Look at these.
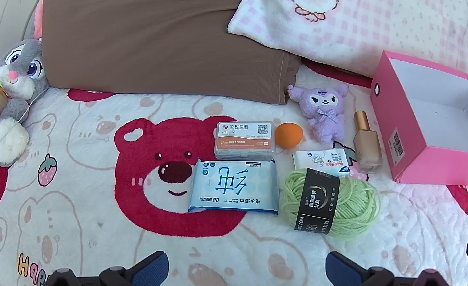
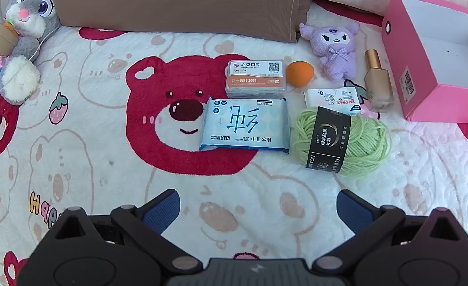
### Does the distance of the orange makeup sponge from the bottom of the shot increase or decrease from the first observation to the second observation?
increase

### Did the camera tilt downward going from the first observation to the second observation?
yes

